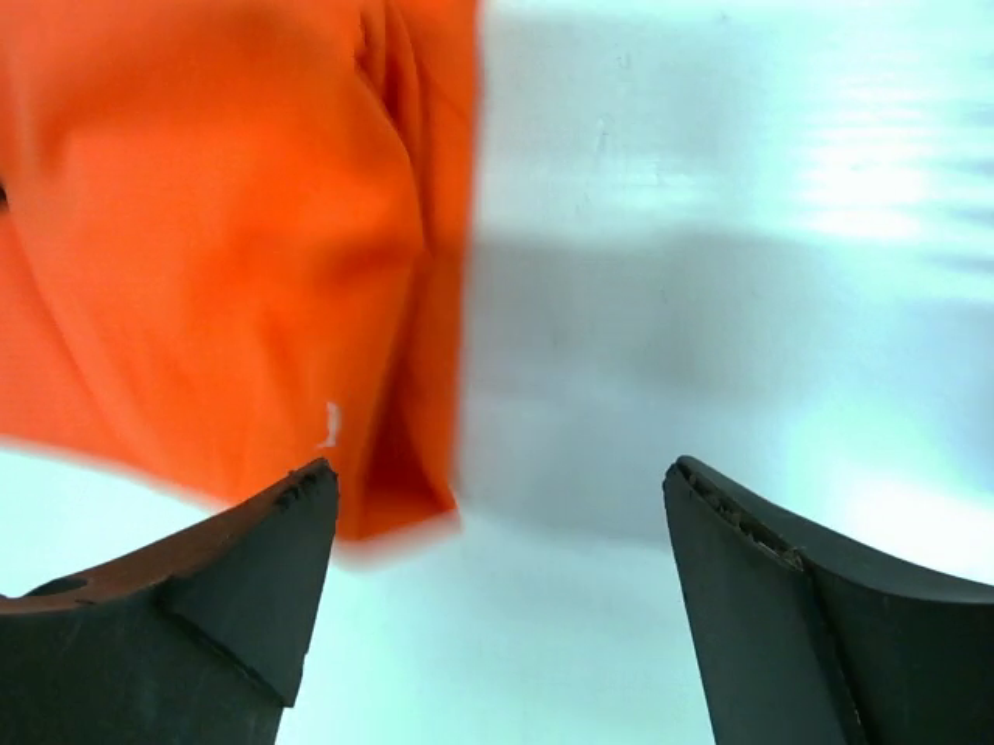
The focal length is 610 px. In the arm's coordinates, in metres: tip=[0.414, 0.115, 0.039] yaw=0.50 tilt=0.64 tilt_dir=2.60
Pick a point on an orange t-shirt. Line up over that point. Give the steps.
Orange t-shirt: pixel (236, 177)
Where the gripper would land: (554, 403)
Gap right in the picture ≈ -0.094 m
Gap up in the picture ≈ 0.071 m
Picture right, in the arm's axes = (cos(yaw), sin(yaw)) = (cos(0.50), sin(0.50)) = (0.878, 0.479)
Picture up, in the arm's axes = (-sin(yaw), cos(yaw)) = (-0.479, 0.878)
Move = gap right × picture right + gap up × picture up = -0.094 × (0.878, 0.479) + 0.071 × (-0.479, 0.878) = (-0.117, 0.017) m
Goal = tip + move = (0.414, 0.115) + (-0.117, 0.017) = (0.297, 0.132) m
Length of the move = √((-0.117)² + 0.017²) = 0.118 m
Lined up to begin with (within 0.02 m)? 0.118 ≥ 0.02, so no
